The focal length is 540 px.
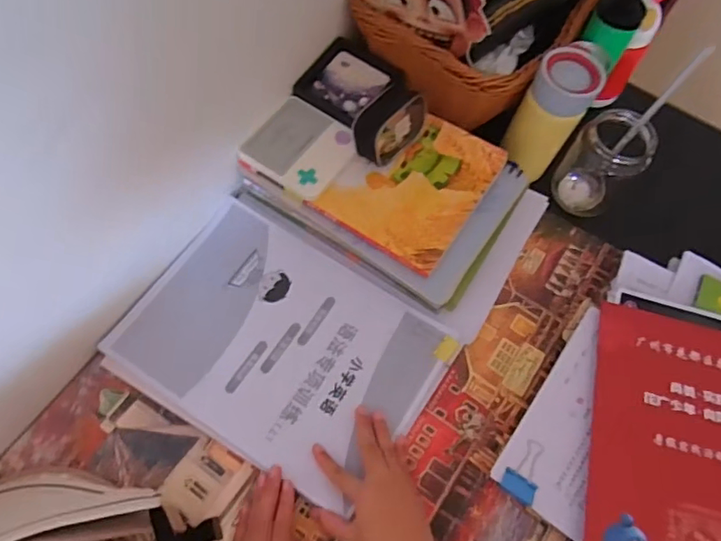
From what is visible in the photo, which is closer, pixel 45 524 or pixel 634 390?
pixel 45 524

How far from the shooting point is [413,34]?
1.816 feet

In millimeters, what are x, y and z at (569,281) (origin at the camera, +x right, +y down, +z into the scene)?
(232, 12, 603)

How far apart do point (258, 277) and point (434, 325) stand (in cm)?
19.0

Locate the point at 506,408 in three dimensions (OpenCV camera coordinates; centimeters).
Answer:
(14.5, 13.8, 54.1)

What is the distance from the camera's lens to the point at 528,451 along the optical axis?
504 millimetres

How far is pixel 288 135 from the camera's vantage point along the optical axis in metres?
0.574

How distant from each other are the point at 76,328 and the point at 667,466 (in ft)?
1.863

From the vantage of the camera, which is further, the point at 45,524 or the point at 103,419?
the point at 103,419

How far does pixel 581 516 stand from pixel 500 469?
78mm

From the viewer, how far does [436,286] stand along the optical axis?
53.5 centimetres

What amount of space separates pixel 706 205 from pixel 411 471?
58.0cm

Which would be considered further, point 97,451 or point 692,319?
point 692,319

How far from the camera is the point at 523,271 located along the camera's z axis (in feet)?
1.989

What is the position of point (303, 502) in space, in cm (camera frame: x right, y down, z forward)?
(-5.3, 21.3, 49.7)

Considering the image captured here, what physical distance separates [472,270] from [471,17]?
24.2cm

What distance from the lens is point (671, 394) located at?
1.720 ft

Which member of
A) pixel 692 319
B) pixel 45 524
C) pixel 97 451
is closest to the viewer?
pixel 45 524

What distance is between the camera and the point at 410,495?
17.93 inches

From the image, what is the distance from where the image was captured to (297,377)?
0.534 m

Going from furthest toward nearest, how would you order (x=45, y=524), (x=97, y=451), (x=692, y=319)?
1. (x=692, y=319)
2. (x=97, y=451)
3. (x=45, y=524)

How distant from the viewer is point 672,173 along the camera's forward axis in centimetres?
80.6

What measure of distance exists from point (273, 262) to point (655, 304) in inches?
16.13
